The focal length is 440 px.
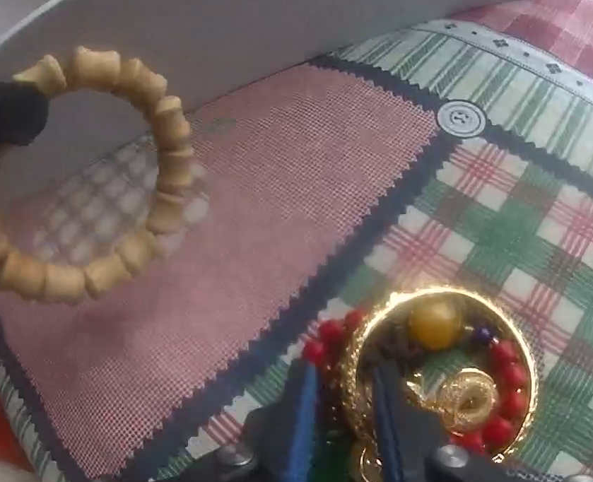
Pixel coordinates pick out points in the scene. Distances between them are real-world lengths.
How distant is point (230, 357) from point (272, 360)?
0.016 metres

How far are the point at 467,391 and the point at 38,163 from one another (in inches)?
9.95

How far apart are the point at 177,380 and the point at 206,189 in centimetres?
9.1

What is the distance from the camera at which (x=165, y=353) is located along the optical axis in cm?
16.3

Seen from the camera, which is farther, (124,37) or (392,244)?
(124,37)

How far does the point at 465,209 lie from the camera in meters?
0.165

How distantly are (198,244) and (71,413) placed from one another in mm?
95

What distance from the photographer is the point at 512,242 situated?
153 mm

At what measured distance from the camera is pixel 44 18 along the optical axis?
0.161 m

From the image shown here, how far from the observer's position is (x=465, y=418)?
0.401 feet

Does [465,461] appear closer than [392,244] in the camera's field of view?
Yes

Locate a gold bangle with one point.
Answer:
[441,376]

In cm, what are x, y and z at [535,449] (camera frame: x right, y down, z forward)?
(7.6, 6.8, 11.3)

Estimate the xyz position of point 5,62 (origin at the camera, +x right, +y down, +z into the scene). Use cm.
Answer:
(-14.8, -8.9, 16.9)

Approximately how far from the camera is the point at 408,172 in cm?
18.1

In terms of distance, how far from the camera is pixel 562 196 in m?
0.155

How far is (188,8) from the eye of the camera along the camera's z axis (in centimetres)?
18.8

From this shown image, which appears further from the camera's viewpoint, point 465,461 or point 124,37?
point 124,37
